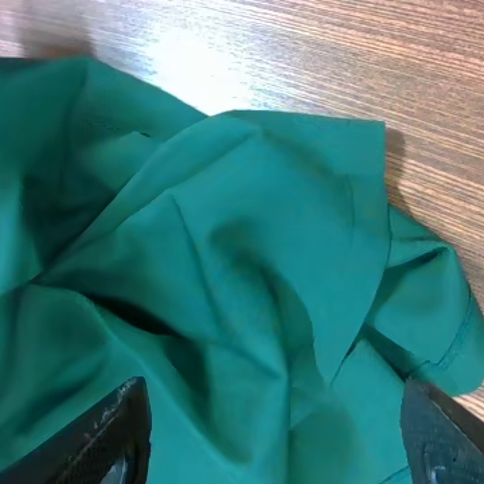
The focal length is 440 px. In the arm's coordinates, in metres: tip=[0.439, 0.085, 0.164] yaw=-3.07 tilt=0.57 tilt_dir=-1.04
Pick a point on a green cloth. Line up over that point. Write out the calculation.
Green cloth: pixel (160, 242)
Where the gripper would land: (361, 324)
Offset right in the picture ≈ -0.130 m
Offset up in the picture ≈ 0.046 m
Picture right, in the arm's axes = (cos(yaw), sin(yaw)) = (cos(-3.07), sin(-3.07)) = (-0.997, -0.072)
Picture up, in the arm's axes = (-sin(yaw), cos(yaw)) = (0.072, -0.997)
Move = offset right * picture right + offset up * picture up = -0.130 * (-0.997, -0.072) + 0.046 * (0.072, -0.997) = (0.133, -0.037) m
Goal = tip + move = (0.439, 0.085) + (0.133, -0.037) = (0.572, 0.048) m
Distance to move = sqrt(0.133^2 + (-0.037)^2) = 0.138 m
Lined up already (within 0.02 m)? 0.138 >= 0.02, so no
